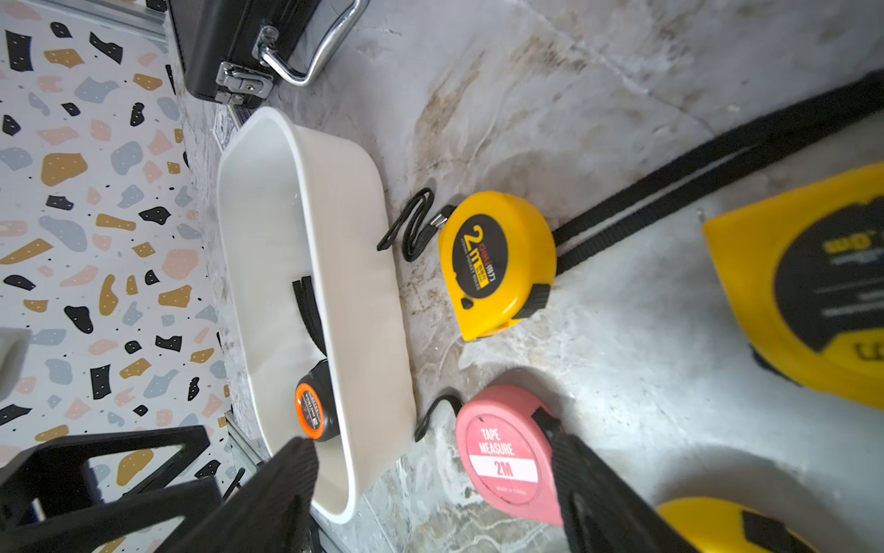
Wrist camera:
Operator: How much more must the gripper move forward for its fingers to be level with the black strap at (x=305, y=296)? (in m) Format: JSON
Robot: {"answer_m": 0.202}
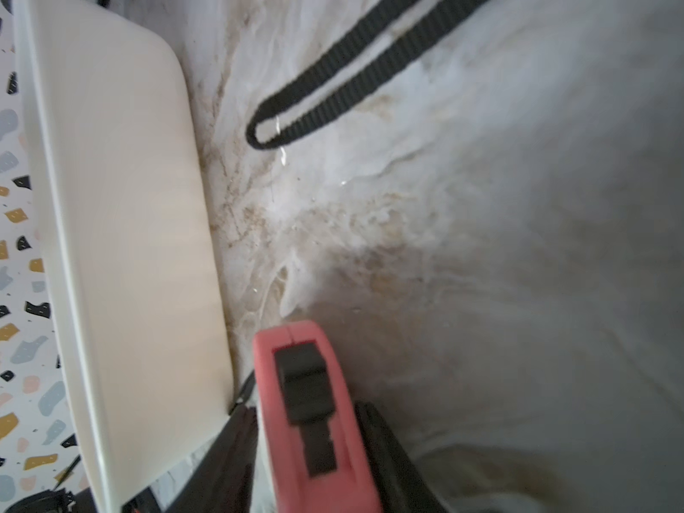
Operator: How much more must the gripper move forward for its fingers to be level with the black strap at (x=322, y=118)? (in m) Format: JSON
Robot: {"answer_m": 0.042}
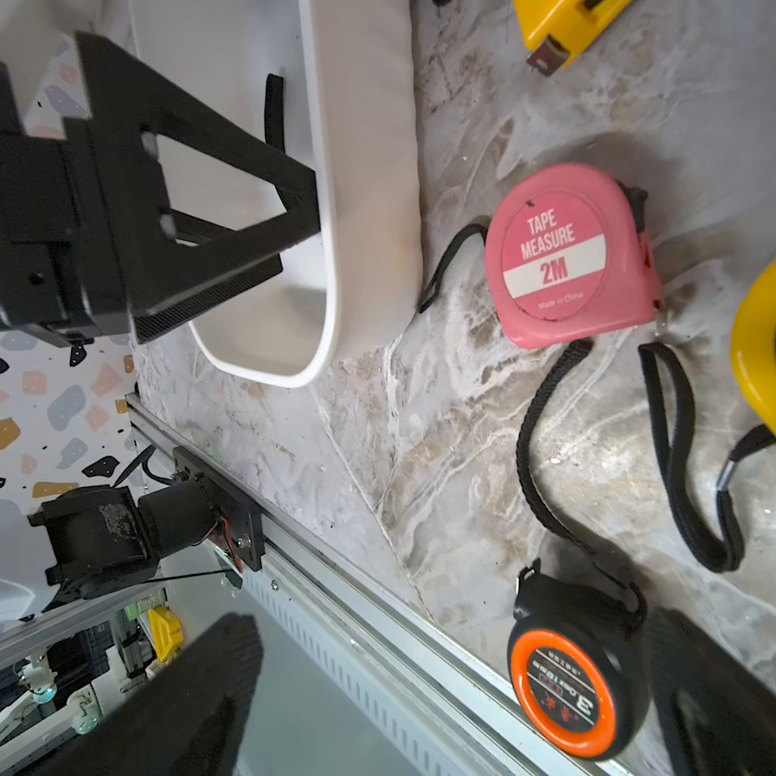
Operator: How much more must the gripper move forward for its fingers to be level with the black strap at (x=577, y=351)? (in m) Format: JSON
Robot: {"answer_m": 0.096}
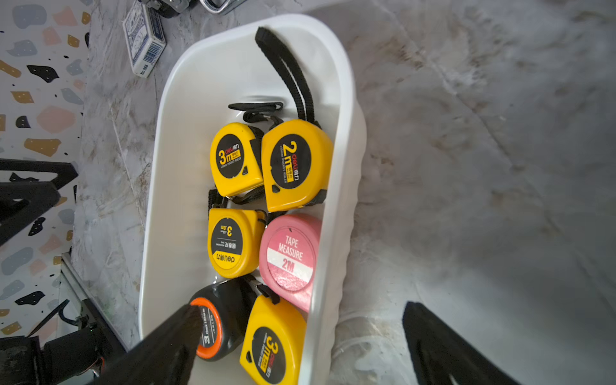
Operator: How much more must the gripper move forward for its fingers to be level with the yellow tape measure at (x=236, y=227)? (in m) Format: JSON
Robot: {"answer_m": 0.080}
